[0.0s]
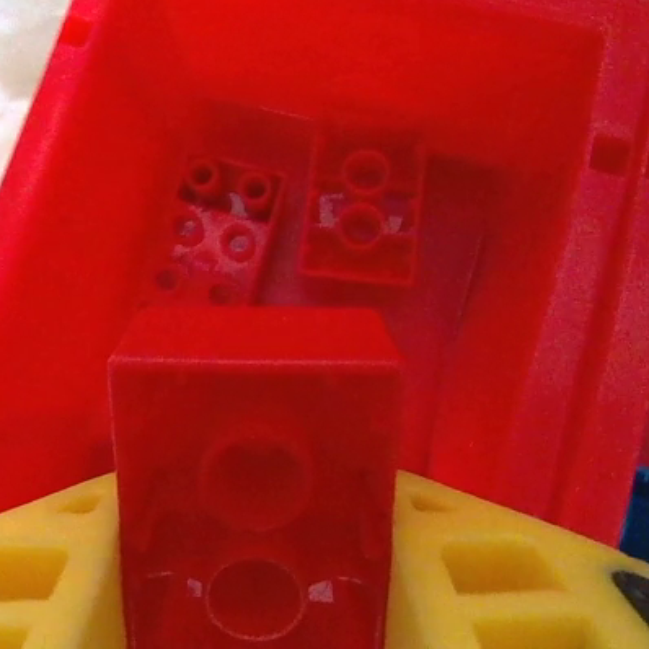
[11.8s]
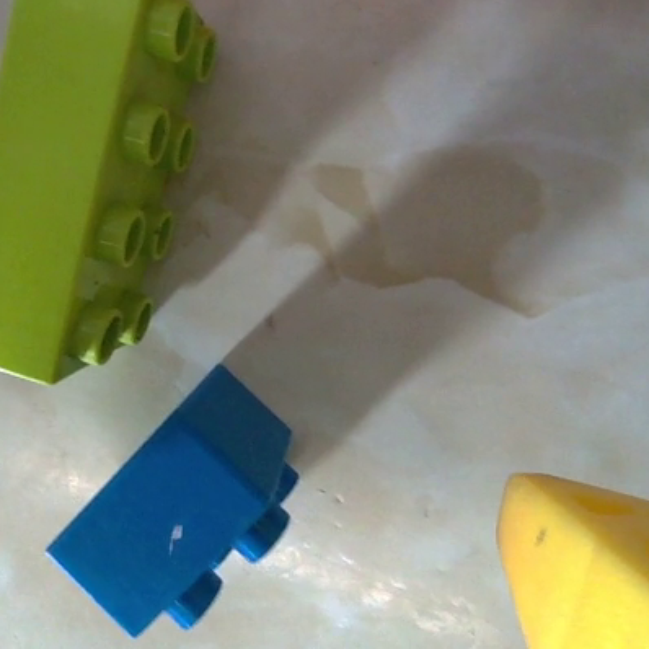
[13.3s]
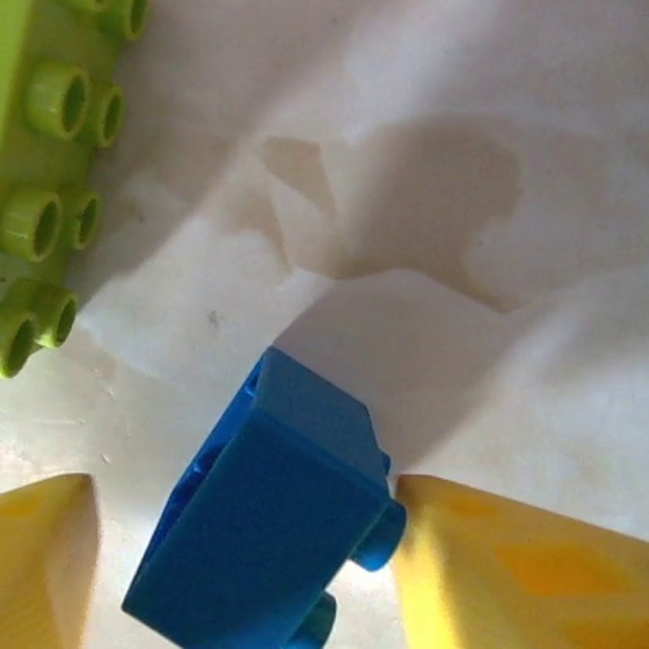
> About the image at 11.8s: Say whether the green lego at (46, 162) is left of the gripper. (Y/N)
Y.
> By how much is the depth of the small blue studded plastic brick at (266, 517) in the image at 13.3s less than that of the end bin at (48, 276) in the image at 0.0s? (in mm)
69
